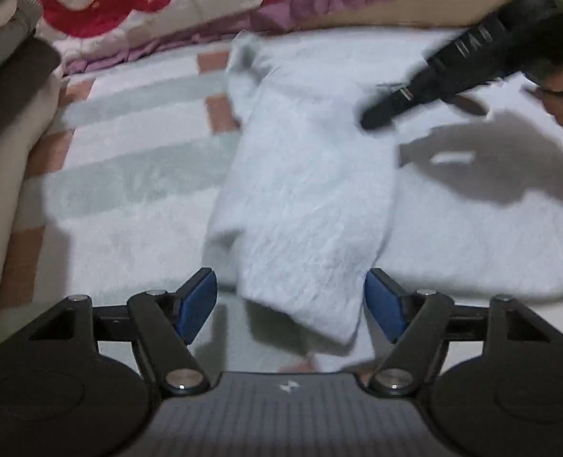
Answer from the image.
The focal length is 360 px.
camera proximity pixel (331, 352) vs pixel (152, 401)	pixel (152, 401)
pixel (511, 184) z-depth	0.223 m
pixel (95, 66) depth from viewpoint	0.406 m
pixel (331, 352) → pixel (248, 202) length	0.082 m
pixel (479, 275) distance from lens	0.176 m
